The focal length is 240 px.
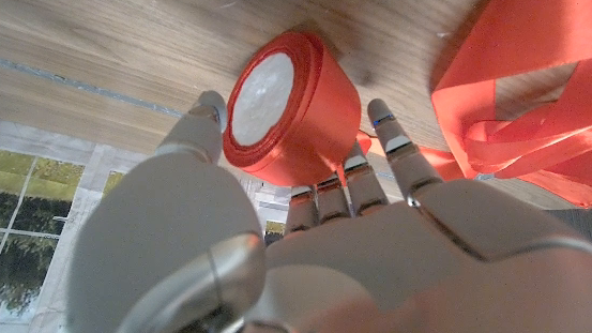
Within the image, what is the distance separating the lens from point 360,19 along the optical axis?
13.8cm

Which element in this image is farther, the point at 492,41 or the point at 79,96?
the point at 79,96

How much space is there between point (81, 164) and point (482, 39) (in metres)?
0.609

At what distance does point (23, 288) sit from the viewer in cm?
38.5

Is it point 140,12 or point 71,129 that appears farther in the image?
point 71,129

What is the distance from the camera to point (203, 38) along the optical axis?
16.7cm

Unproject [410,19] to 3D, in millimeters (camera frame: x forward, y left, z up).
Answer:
(135, -63, 75)

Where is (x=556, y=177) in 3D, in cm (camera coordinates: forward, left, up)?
(30.3, -31.6, -1.2)

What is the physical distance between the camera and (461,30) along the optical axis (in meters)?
0.137

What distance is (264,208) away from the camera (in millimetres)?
579

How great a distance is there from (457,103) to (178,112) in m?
0.289

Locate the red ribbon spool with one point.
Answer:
(287, 104)

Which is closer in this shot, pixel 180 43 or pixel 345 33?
pixel 345 33

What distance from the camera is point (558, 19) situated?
99 mm

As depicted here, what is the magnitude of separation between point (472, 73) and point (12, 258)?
0.659 metres

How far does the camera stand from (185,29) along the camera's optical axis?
162mm

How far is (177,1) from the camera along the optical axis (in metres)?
0.143

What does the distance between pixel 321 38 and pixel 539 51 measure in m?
0.104
